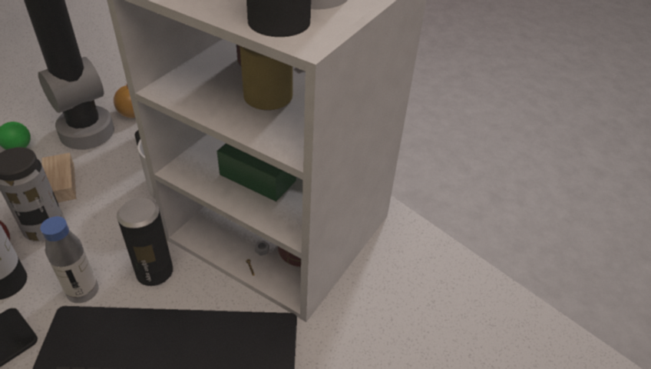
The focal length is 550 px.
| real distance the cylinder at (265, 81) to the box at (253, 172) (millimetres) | 139 |
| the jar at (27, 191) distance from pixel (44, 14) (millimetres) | 271 |
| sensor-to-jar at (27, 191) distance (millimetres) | 763 |
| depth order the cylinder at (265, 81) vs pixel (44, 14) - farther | pixel (44, 14) |
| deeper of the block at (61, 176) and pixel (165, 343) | block at (61, 176) |
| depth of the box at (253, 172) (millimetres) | 706 |
